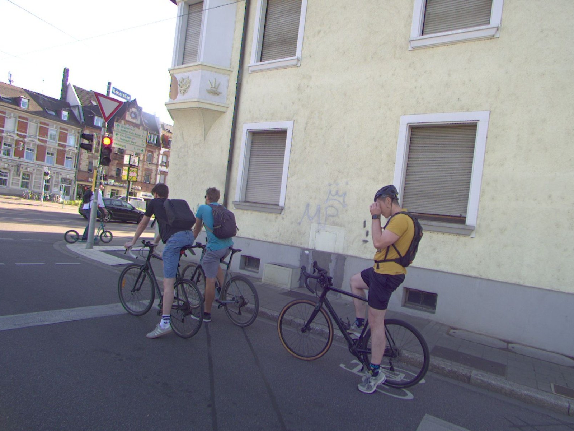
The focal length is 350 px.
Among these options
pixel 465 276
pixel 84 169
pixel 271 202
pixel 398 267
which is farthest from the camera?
pixel 84 169

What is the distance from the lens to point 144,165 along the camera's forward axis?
65644 millimetres

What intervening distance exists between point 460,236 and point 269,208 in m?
4.10

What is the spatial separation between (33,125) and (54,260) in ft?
178

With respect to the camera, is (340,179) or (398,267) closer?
(398,267)

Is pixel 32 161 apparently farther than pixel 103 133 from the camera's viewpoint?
No

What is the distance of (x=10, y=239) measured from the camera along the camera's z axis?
10.5m

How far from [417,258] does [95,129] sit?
64338 millimetres

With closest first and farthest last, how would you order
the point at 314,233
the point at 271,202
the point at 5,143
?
the point at 314,233 < the point at 271,202 < the point at 5,143

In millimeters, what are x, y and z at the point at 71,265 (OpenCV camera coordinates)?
(-4716, 1054, 7991)

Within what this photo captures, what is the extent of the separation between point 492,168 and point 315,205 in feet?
11.3

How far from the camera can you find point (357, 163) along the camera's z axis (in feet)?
23.6

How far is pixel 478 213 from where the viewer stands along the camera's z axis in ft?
19.3

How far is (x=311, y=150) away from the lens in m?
7.85

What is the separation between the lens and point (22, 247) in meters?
9.51

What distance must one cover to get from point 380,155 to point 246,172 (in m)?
3.53

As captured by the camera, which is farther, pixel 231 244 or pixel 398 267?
pixel 231 244

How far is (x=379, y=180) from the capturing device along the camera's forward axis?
22.7 ft

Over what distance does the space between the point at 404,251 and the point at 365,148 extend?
4088 mm

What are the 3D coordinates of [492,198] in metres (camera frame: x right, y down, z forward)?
(3.46, -0.28, 5.80)

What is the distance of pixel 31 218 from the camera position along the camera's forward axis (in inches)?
685

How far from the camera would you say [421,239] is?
340 centimetres

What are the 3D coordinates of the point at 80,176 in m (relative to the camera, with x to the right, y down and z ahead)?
(-31.96, -5.75, 56.83)
